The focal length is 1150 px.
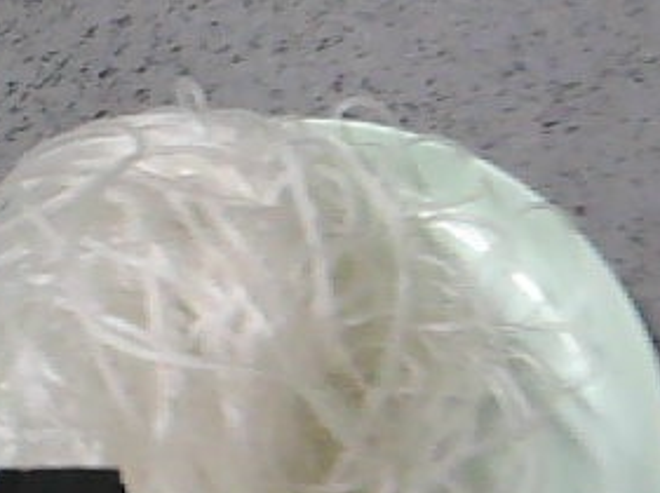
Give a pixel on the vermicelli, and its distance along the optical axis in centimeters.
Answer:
[266,376], 22.9 centimeters

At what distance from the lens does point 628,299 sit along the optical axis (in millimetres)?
270

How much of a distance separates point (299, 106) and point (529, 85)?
66 mm

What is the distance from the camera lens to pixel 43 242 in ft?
0.814

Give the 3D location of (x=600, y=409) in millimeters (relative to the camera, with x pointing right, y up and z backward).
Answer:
(65, -39, -277)

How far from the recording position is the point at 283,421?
22.8 centimetres

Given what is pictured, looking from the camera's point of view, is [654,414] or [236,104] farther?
[236,104]

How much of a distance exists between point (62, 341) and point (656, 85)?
0.589ft

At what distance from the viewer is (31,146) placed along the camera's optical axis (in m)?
0.335

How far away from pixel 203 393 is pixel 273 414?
0.048 feet

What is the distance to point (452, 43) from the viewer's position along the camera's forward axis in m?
0.333

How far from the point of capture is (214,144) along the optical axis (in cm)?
25.8

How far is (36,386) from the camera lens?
0.771 ft

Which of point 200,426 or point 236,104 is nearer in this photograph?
point 200,426

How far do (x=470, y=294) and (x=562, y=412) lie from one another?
3.7 centimetres

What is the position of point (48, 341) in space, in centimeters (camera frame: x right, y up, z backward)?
(-5.7, -1.9, -23.7)

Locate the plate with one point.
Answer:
[628,402]

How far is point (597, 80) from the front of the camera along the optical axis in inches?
12.68

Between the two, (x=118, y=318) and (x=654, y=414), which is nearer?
(x=118, y=318)
